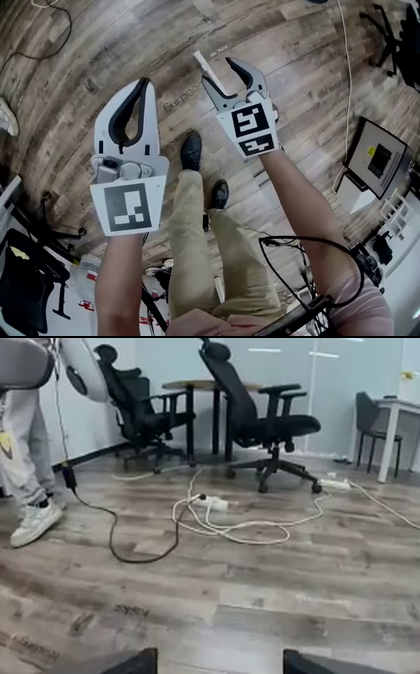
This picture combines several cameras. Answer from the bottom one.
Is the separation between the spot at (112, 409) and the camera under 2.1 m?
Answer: no
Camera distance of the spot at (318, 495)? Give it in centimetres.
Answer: The spot at (318, 495) sits 144.5 cm from the camera.
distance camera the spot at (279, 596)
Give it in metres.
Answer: From where the picture was taken, the spot at (279, 596) is about 0.627 m away.
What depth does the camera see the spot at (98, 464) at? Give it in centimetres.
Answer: The camera is separated from the spot at (98, 464) by 233.3 cm.
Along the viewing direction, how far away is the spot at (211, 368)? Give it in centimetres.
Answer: From the viewpoint of this photo, the spot at (211, 368) is 144.1 cm away.
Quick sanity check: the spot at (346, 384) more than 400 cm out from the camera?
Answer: no
